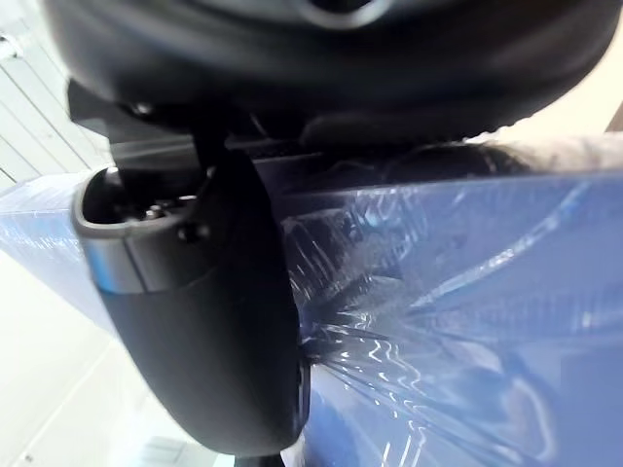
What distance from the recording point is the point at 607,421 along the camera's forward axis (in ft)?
0.267

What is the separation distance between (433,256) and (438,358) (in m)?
0.037

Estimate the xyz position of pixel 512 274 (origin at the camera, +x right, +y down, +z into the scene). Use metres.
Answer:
(0.043, 0.008, 0.065)

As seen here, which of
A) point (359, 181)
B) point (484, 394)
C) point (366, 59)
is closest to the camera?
point (366, 59)

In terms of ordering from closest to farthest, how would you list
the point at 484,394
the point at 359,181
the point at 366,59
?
1. the point at 366,59
2. the point at 359,181
3. the point at 484,394

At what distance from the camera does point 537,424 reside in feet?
0.293

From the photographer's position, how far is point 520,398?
0.085 meters

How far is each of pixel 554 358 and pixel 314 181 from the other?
2.98 inches

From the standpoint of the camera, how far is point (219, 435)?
7.8cm

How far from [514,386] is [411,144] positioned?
0.244ft

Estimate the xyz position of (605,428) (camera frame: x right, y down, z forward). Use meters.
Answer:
(0.084, 0.056, 0.083)

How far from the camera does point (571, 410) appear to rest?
3.24 inches

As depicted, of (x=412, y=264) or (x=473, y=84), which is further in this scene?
(x=412, y=264)

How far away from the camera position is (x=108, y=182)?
58 millimetres

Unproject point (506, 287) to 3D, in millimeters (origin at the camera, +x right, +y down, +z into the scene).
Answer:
(43, 11, 68)

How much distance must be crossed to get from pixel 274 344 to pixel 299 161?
0.048 m

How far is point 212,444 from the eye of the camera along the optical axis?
8.1 cm

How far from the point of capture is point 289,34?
42mm

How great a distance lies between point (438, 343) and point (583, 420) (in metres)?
0.048

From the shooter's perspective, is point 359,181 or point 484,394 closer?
point 359,181

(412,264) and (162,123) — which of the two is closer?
(162,123)

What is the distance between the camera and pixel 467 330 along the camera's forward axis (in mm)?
79

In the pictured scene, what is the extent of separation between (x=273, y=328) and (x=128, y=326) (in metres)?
0.030
